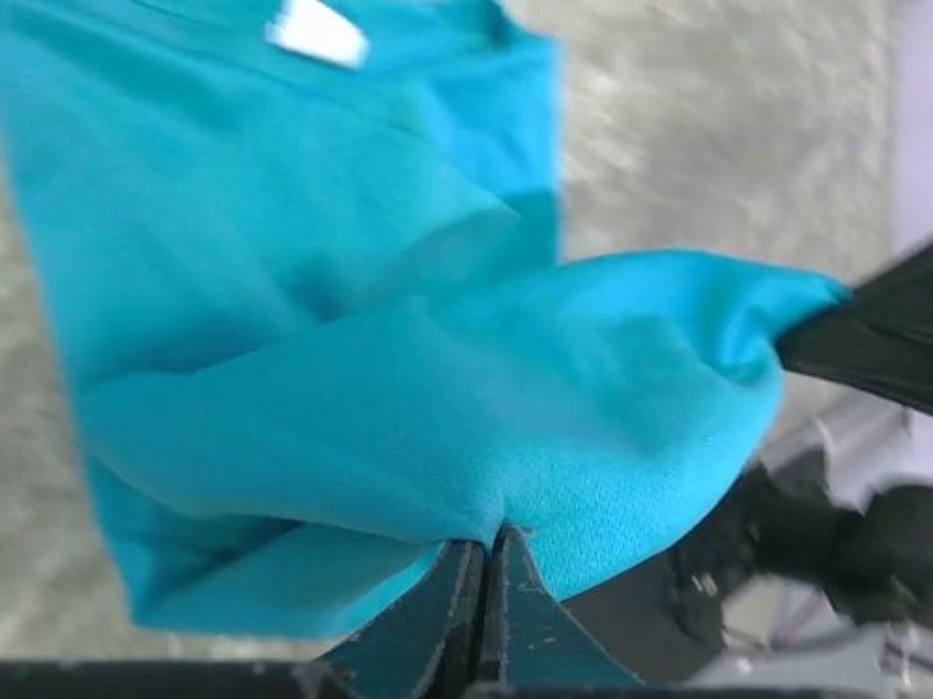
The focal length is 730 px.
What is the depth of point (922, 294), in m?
0.234
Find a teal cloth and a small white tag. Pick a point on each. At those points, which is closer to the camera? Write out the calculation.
Teal cloth: pixel (341, 365), depth ≈ 20.4 cm
Small white tag: pixel (307, 28), depth ≈ 25.2 cm
Compare the depths: 20.4 < 25.2
Closer to the camera: teal cloth
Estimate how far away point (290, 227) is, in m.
0.257
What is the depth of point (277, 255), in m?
0.255
